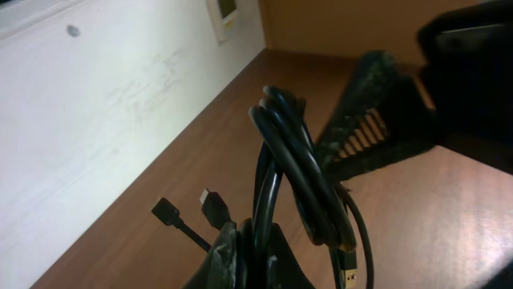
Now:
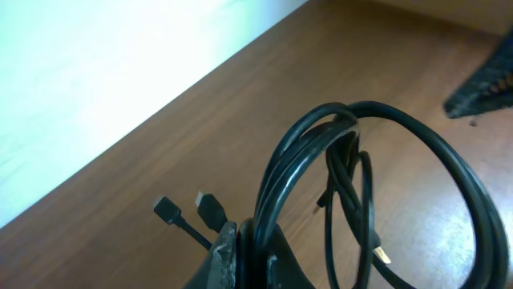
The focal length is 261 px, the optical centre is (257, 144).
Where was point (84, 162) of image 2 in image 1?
[33, 279]
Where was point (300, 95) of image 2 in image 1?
[250, 159]
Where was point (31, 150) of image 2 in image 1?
out of view
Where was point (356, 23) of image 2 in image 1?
[295, 77]
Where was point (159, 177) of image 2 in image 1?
[114, 278]
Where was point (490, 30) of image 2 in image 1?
[412, 62]
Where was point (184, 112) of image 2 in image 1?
[139, 199]
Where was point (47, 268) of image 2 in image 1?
out of view
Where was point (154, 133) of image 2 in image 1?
[109, 229]
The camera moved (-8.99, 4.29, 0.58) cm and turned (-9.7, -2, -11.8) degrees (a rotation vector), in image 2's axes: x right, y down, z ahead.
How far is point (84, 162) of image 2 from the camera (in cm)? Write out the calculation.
Match in image 1: (33, 279)
Lens distortion: small
With the camera's turn undone = (33, 279) rotated by (9.7, 2, 11.8) degrees = (43, 182)
Parallax in x = 43 - 84 = -41 px
Pixels from centre = 43 - 257 = -214 px
Depth = (focal length × move right - pixels from centre × move ahead) / parallax = (261 × (-8.99) - (-214) × 0.58) / (-41) = (-2346.39 - (-124.12)) / (-41) = -2222.27 / (-41) = 54.2 cm
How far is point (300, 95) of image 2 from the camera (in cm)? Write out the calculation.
Match in image 1: (250, 159)
Lens distortion: small
With the camera's turn undone = (250, 159) rotated by (9.7, 2, 11.8) degrees = (261, 114)
Parallax in x = 261 - 300 = -39 px
Pixels from centre = 261 - 257 = 4 px
Depth = (focal length × move right - pixels from centre × move ahead) / parallax = (261 × (-8.99) - 4 × 0.58) / (-39) = (-2346.39 - 2.32) / (-39) = -2348.71 / (-39) = 60.2 cm
